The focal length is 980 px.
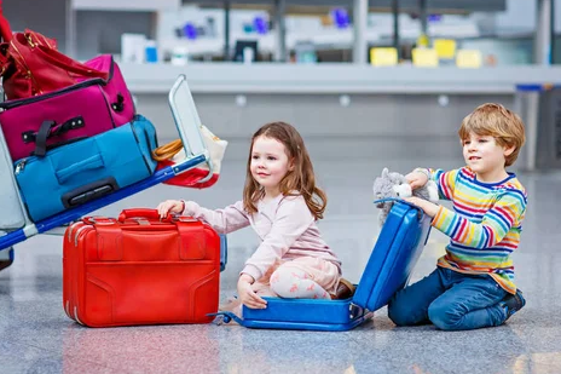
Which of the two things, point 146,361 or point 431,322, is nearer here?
point 146,361

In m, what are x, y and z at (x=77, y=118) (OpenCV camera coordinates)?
(-0.75, -0.26, 3.63)

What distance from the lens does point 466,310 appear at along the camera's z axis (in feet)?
10.0

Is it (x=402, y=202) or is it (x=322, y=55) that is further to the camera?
(x=322, y=55)

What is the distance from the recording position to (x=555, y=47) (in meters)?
14.4

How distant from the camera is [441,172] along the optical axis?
3293 mm

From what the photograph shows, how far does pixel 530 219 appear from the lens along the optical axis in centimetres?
626

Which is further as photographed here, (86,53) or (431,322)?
(86,53)

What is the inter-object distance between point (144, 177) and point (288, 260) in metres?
0.84

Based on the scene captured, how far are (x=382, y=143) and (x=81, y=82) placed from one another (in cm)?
868

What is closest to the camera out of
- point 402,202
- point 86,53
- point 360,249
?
point 402,202

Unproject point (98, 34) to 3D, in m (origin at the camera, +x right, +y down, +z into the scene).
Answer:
(-2.15, -1.80, 11.53)

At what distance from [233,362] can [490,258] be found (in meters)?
0.97

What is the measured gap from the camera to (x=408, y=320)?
3150 millimetres

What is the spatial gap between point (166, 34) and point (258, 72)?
1.58 meters

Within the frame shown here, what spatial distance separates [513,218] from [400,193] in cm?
35

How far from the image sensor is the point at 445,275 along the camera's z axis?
319 cm

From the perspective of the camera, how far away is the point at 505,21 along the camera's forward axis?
43.8 feet

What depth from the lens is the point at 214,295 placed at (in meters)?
3.17

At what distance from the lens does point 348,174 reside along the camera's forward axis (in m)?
9.72

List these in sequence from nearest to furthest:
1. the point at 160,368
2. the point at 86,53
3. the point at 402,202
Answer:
1. the point at 160,368
2. the point at 402,202
3. the point at 86,53

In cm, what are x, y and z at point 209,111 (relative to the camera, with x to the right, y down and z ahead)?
(-82, -87, 1132)

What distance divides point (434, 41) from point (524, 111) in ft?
5.69
